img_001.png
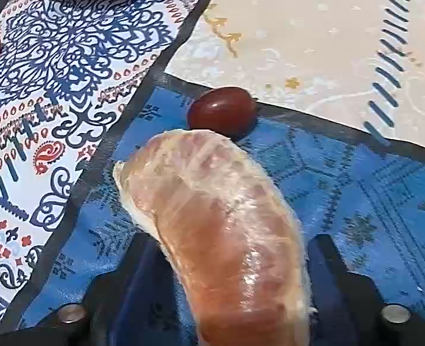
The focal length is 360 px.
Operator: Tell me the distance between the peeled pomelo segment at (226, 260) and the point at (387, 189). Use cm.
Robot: 7.1 cm.
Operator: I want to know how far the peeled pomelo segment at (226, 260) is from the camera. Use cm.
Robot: 10.3 cm.
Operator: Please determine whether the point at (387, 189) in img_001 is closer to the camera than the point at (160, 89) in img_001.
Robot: Yes.
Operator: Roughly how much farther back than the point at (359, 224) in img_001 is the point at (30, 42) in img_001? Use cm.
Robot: 7.1 cm.
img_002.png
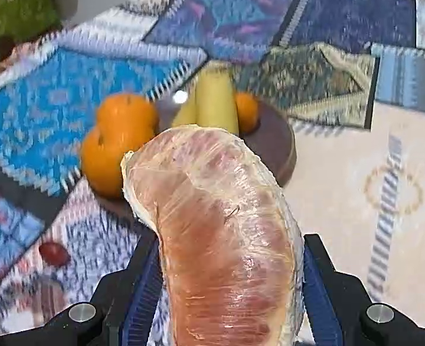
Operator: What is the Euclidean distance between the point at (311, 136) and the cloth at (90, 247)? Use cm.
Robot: 22.8 cm.
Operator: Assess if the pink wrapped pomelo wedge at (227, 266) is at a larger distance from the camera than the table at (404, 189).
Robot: No.
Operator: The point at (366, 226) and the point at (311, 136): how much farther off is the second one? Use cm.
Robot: 8.3 cm.
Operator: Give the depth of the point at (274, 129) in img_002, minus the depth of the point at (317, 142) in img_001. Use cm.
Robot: 19.9 cm.
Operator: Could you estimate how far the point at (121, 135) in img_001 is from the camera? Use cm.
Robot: 15.0 cm.
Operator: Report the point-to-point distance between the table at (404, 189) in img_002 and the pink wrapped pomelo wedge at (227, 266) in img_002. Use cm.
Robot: 23.8 cm.
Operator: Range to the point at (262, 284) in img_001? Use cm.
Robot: 9.8 cm.
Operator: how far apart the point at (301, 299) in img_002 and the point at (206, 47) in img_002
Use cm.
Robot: 47.2 cm.
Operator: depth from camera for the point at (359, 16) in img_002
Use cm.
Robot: 49.9 cm.
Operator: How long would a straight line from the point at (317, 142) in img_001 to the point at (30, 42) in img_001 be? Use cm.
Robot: 17.8 cm.
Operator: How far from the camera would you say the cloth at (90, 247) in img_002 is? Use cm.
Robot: 28.0 cm.
